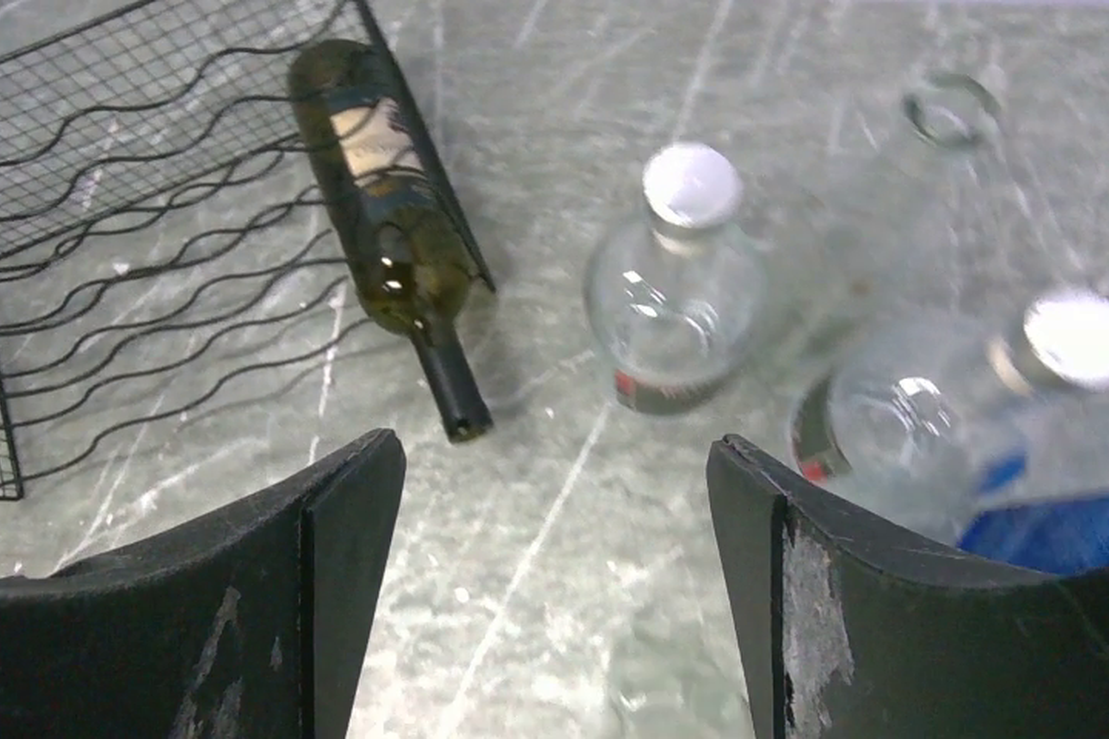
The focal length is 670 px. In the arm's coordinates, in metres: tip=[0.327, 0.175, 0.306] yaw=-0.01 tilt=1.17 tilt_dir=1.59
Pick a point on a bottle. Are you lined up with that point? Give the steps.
Bottle: pixel (393, 224)
Spot straight below the gripper: (604, 531)
Offset right in the image ≈ -0.127 m
Offset up in the image ≈ 0.182 m
Image right, in the arm's axes = (cos(yaw), sin(yaw)) = (cos(-0.01), sin(-0.01)) = (1.000, -0.010)
Image up, in the arm's axes = (-sin(yaw), cos(yaw)) = (0.010, 1.000)
Move = offset right × image right + offset up × image up = -0.127 × (1.000, -0.010) + 0.182 × (0.010, 1.000) = (-0.125, 0.183) m
Target = tip + move = (0.327, 0.175) + (-0.125, 0.183) = (0.202, 0.358) m
Distance to move = √((-0.125)² + 0.183²) = 0.222 m
Lined up (within 0.02 m)? 0.222 ≥ 0.02, so no
